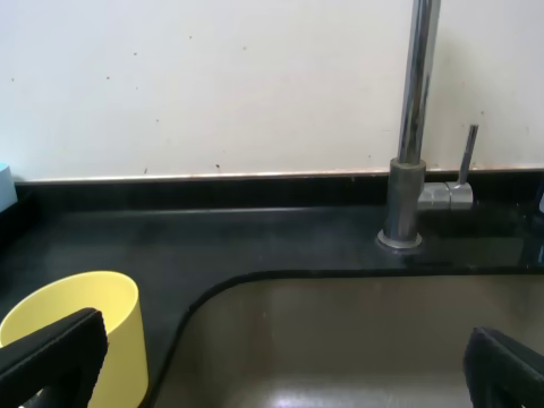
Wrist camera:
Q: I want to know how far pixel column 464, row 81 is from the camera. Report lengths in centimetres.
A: 43.9
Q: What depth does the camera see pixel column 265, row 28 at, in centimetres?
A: 42.5
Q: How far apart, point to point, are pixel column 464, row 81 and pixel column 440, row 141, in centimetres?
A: 7.6
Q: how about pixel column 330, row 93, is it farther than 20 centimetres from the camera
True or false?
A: true
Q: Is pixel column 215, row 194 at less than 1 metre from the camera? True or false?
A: true
